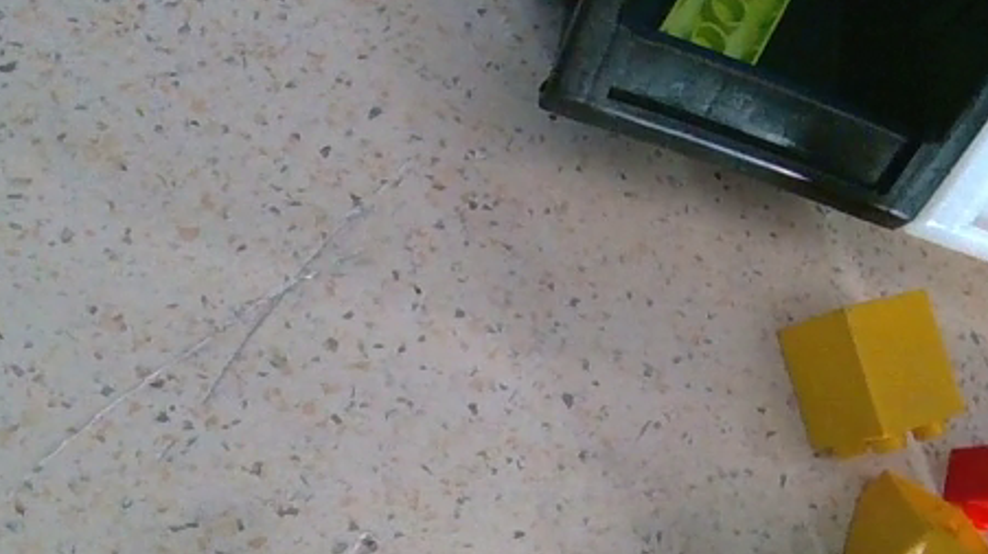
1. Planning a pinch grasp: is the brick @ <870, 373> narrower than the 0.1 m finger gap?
Yes
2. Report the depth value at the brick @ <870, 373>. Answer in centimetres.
23.7 cm
